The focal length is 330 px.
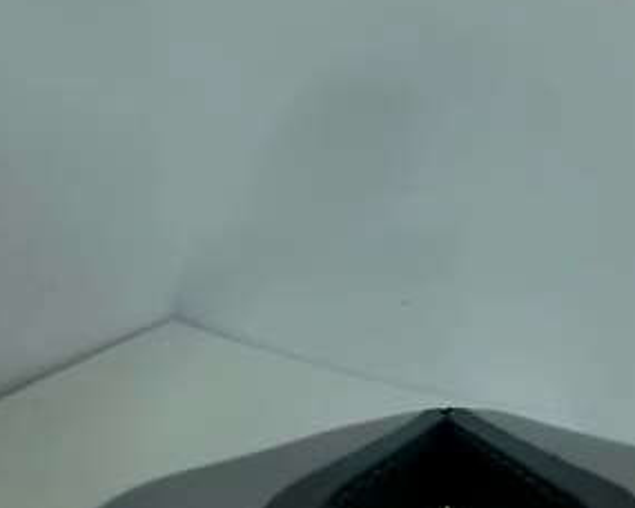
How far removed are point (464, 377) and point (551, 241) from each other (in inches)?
11.91

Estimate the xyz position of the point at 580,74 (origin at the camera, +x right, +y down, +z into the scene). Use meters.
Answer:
(0.475, -0.366, 0.464)

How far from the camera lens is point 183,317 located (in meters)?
0.670

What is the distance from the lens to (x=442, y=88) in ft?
1.759

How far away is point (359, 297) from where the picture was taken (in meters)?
0.587

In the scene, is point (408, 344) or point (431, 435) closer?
point (431, 435)

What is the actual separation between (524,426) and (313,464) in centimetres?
6.1

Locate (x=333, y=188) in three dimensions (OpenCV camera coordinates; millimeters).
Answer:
(24, -113, 590)

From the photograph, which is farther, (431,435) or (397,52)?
(397,52)

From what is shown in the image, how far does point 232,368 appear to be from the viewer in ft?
1.764

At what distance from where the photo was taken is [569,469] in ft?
0.173

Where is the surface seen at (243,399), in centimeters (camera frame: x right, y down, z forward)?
(-10.6, 19.2, 45.8)

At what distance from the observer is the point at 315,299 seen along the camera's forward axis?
0.606m

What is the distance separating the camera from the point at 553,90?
482mm

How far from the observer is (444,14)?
1.736 ft

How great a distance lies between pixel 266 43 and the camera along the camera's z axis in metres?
0.611

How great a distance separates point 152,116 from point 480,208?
53.3 cm

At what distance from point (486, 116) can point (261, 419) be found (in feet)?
1.935

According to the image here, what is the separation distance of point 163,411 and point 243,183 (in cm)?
38.5

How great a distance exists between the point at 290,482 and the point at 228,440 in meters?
0.348
